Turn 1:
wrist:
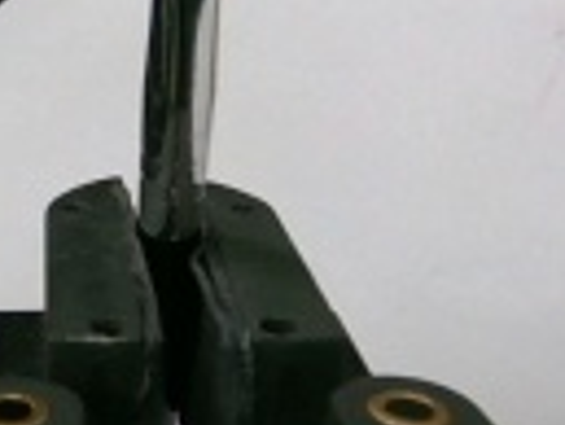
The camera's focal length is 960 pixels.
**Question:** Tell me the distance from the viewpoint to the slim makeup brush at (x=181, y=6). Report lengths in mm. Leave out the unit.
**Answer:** 88

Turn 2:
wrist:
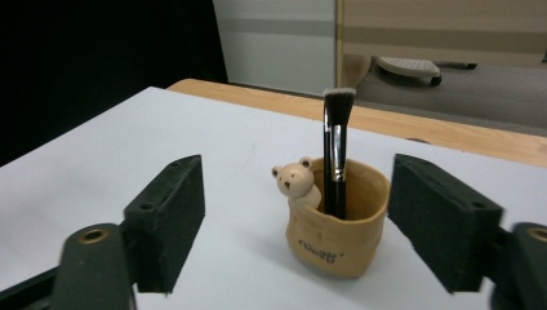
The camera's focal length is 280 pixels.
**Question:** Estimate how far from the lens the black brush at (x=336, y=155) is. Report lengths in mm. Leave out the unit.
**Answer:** 221

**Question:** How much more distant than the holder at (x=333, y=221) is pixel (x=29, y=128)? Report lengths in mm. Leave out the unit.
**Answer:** 869

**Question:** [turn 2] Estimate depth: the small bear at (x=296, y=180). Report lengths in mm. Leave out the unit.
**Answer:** 197

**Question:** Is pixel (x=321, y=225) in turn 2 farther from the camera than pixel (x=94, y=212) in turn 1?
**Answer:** Yes

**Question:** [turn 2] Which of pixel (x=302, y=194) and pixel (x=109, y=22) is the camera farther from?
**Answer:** pixel (x=109, y=22)

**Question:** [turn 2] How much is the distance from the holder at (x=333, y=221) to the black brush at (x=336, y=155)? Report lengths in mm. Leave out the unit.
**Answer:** 53

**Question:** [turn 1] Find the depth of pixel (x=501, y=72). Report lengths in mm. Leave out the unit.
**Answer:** 369

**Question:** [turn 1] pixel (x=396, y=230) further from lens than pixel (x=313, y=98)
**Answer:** No

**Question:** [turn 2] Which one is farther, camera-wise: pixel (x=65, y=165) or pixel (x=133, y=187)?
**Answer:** pixel (x=65, y=165)

